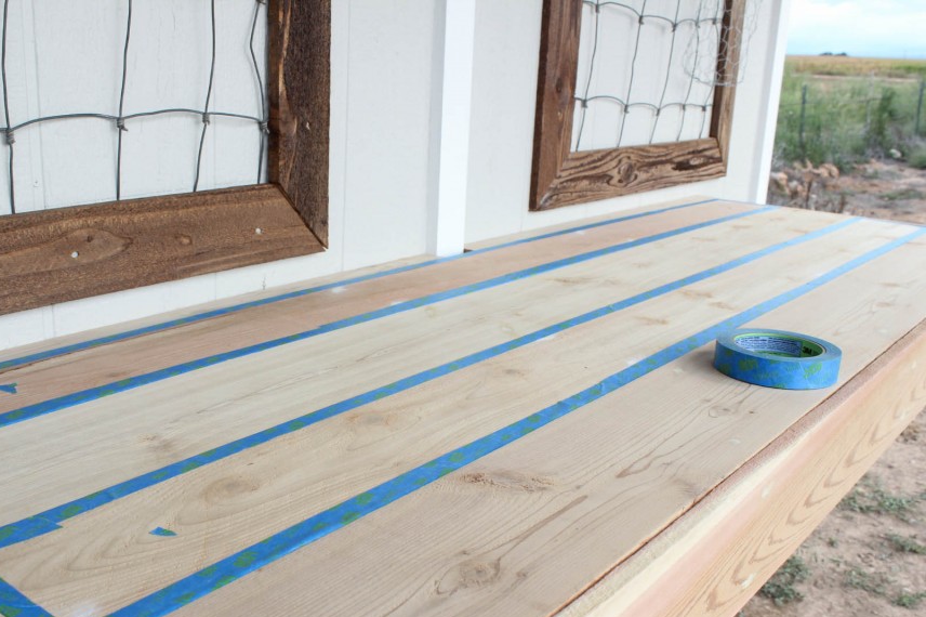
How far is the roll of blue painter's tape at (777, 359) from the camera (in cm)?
113.1
